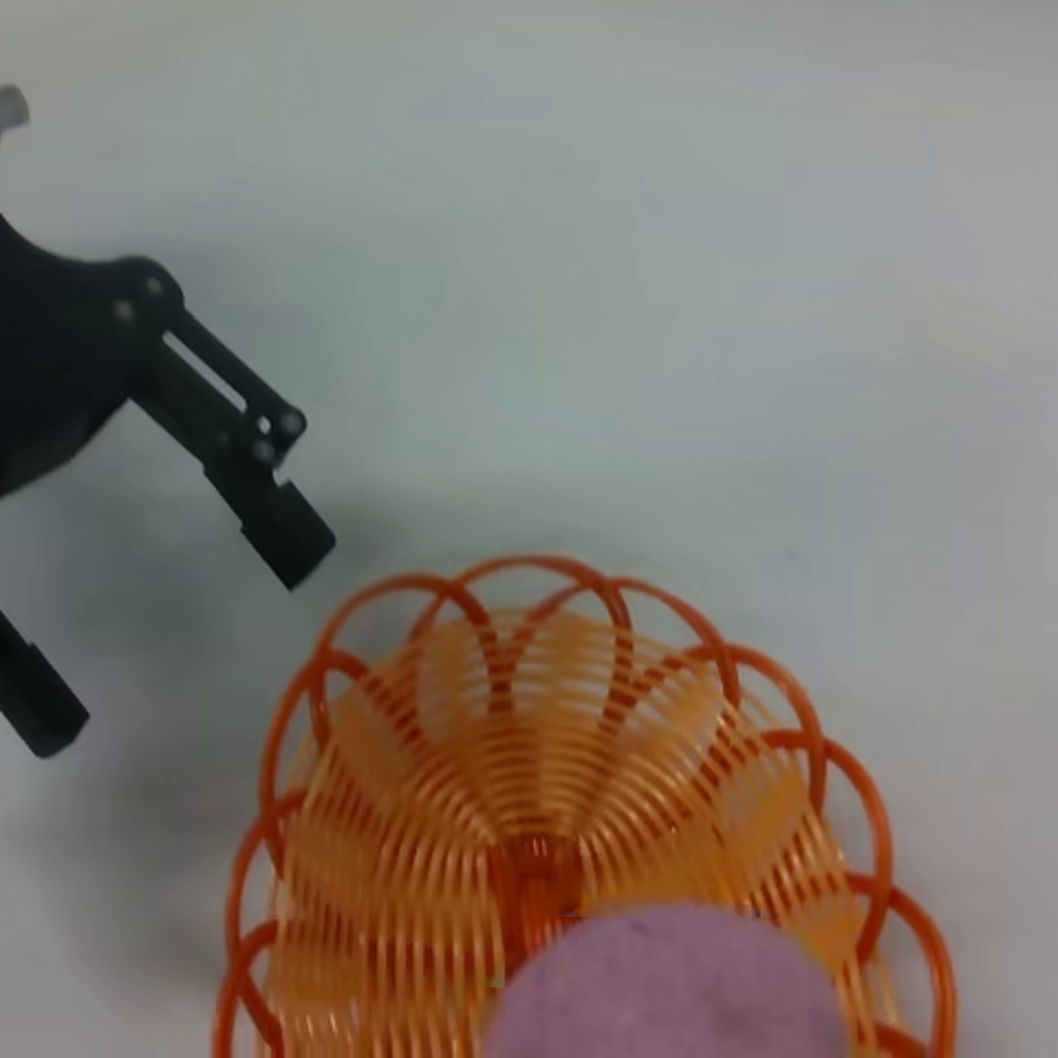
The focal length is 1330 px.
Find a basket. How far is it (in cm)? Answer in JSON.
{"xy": [532, 770], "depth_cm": 29.4}
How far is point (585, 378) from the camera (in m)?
0.39
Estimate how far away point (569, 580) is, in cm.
33.2
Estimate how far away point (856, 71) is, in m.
0.48
